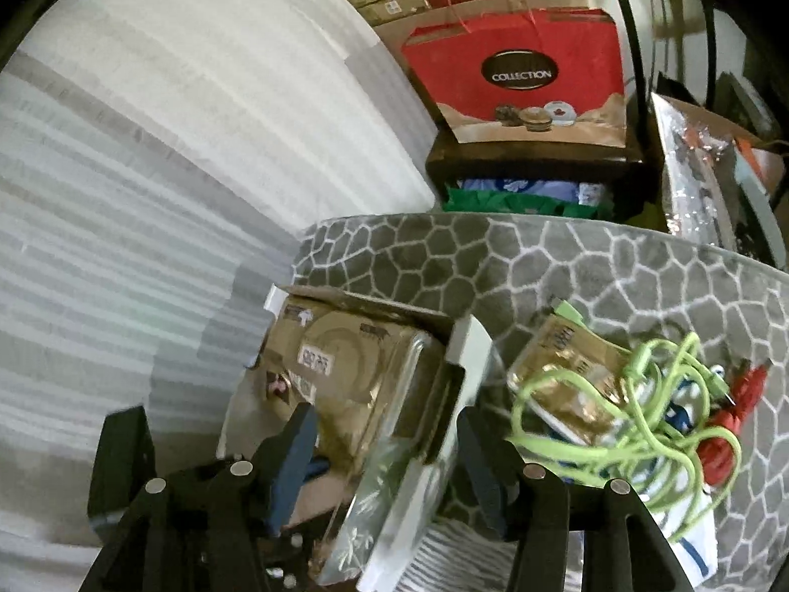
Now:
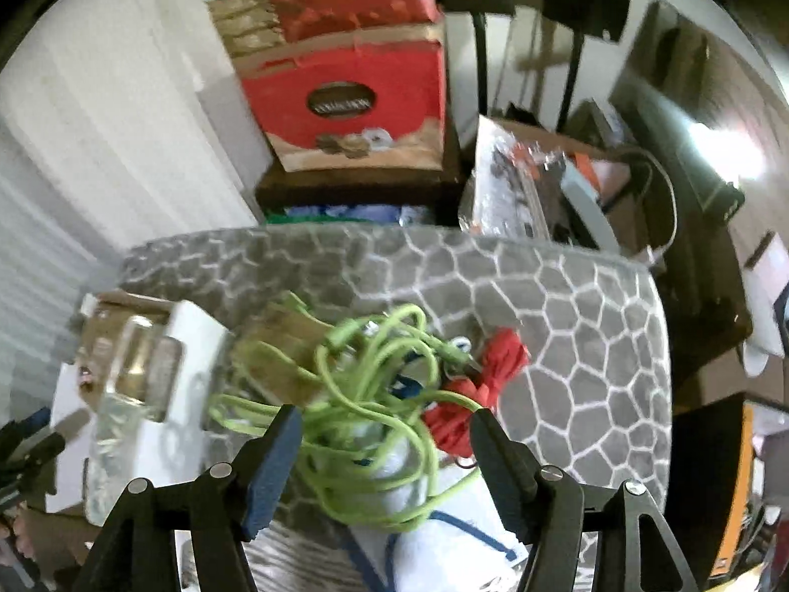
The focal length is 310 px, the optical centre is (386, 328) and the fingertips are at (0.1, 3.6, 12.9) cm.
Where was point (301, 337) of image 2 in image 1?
[595, 361]
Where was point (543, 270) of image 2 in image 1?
[768, 298]
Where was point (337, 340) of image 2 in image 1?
[640, 370]
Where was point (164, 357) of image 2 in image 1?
[437, 385]
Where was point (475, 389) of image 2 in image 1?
[733, 422]
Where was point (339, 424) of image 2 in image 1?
[625, 456]
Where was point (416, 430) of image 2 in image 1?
[693, 464]
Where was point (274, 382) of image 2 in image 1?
[567, 412]
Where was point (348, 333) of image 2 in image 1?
[645, 362]
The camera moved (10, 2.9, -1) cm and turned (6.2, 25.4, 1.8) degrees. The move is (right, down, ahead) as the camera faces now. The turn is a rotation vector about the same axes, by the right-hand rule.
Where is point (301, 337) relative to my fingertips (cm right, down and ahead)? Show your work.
Match in image 1: (595, 361)
Lens distortion: too large to triangulate
Depth ≈ 18.5 cm
Right of the camera = (x − centre x) × depth ÷ focal length = (301 − 386) × 18.5 ÷ 310 = -5.1 cm
Down from the camera = (y − centre y) × depth ÷ focal length = (337 − 328) × 18.5 ÷ 310 = 0.5 cm
Offset = (right, down, depth) − fingertips = (-5.1, 0.5, 18.5) − (0.1, 3.6, 12.9) = (-5.2, -3.1, 5.6) cm
Is that point where the fingertips would close? no
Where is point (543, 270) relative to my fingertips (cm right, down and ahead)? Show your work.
Match in image 1: (768, 298)
Lens distortion: too large to triangulate
Depth ≈ 21.0 cm
Right of the camera ≈ 11.9 cm
Down from the camera ≈ -4.4 cm
Offset = (right, down, depth) − fingertips = (11.9, -4.4, 21.0) − (0.1, 3.6, 12.9) = (11.8, -8.0, 8.1) cm
Is that point where the fingertips would close? no
